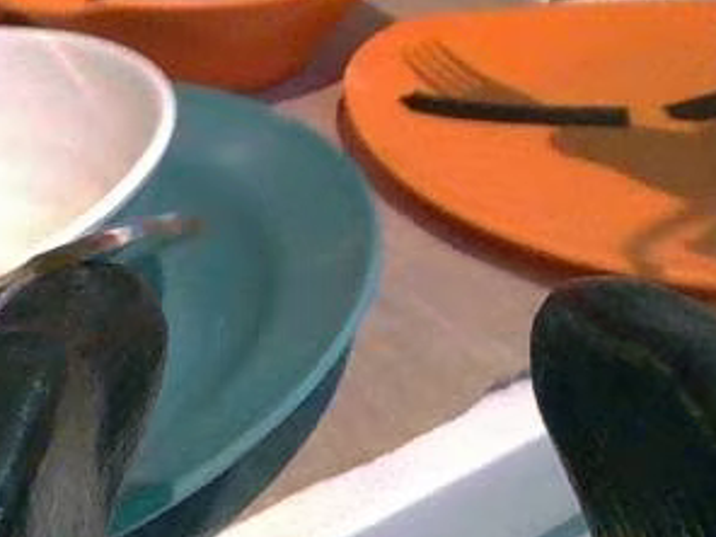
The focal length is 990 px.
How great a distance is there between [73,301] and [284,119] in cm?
21.3

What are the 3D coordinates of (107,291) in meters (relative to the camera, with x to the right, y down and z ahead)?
(-0.023, 0.002, 0.089)

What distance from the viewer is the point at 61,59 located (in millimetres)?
246

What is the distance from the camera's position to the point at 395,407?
227mm

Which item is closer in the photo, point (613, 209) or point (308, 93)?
point (613, 209)

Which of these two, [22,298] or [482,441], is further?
[482,441]

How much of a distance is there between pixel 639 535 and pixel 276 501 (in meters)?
0.126

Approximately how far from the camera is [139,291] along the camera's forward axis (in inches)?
3.69

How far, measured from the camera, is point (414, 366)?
0.238 meters

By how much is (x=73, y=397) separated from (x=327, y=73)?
0.337 meters

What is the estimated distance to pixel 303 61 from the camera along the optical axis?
1.282ft

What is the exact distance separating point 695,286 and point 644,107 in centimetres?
11.9

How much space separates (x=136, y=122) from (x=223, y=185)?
64 millimetres

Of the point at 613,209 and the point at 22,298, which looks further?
the point at 613,209

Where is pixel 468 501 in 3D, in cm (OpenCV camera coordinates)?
(2.3, 5.0, 21.5)

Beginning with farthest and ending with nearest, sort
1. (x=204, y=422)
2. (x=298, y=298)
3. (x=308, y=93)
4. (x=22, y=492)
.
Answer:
(x=308, y=93) → (x=298, y=298) → (x=204, y=422) → (x=22, y=492)

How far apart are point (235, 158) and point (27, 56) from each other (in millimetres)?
67

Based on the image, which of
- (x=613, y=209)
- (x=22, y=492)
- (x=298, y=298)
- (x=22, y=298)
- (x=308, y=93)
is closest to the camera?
(x=22, y=492)

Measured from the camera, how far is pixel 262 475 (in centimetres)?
20.7

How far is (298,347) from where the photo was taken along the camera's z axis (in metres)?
0.206

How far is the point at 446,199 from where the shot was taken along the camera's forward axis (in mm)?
285

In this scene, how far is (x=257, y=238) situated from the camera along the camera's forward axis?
0.259 m

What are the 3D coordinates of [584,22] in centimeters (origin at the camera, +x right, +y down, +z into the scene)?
(9.3, -10.2, 41.0)
